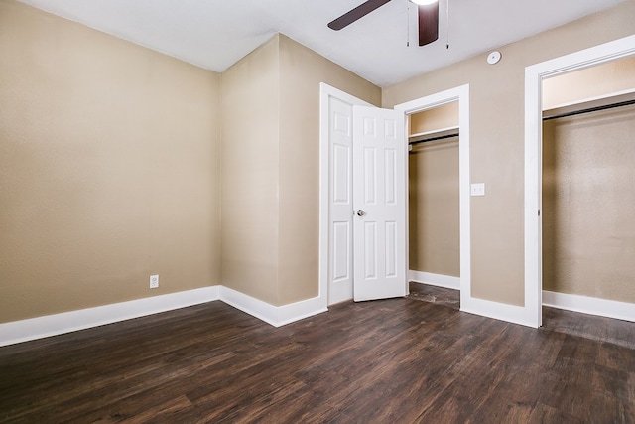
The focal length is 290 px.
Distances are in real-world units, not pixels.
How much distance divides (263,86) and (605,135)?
350cm

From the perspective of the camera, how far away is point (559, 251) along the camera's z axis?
3238 millimetres

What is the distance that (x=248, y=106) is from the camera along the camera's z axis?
10.2 ft

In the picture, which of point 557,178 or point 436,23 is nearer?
point 436,23

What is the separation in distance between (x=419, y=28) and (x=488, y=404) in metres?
2.34

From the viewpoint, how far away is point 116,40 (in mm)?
2781

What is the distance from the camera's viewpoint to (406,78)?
362 cm

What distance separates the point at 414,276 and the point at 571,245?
187cm

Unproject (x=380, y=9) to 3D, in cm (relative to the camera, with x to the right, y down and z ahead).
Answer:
(52, -166, 240)

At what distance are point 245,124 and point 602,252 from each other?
3.93 meters

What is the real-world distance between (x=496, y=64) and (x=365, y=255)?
93.6 inches

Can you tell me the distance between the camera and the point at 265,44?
289 centimetres

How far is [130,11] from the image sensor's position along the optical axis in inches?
96.0

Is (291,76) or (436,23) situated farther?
(291,76)

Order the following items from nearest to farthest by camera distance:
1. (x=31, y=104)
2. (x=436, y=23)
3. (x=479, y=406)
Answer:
(x=479, y=406) → (x=436, y=23) → (x=31, y=104)

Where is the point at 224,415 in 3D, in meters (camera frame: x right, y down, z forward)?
(-0.47, 1.03, 1.48)

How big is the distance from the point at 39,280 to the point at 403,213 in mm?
3582

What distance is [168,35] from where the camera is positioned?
9.05ft

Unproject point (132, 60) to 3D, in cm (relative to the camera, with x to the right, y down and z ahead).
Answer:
(-181, -149, 288)

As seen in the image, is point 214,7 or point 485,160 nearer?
point 214,7

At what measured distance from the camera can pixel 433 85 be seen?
340 centimetres

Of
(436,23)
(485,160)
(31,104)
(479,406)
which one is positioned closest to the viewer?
(479,406)

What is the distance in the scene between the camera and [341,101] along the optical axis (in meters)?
3.31
